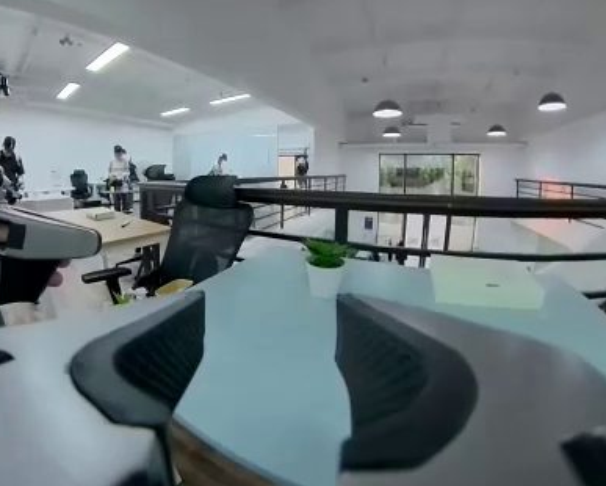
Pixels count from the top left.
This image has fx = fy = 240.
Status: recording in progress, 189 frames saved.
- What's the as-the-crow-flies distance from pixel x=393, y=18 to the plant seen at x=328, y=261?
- 4.2 m.
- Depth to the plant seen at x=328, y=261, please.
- 0.7 m.
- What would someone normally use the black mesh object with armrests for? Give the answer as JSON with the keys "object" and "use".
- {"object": "office chair", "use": "sitting at a desk"}
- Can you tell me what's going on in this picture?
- A wide-angle view from a gripper looks over a pale tabletop with a small potted plant and a light-coloured box, with a black mesh chair, dark railings and a few figures in the bright room beyond.
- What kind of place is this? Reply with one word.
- Office
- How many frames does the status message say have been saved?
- The status message says 189 frames have been saved.
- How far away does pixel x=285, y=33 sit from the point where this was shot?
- 2.8 m.
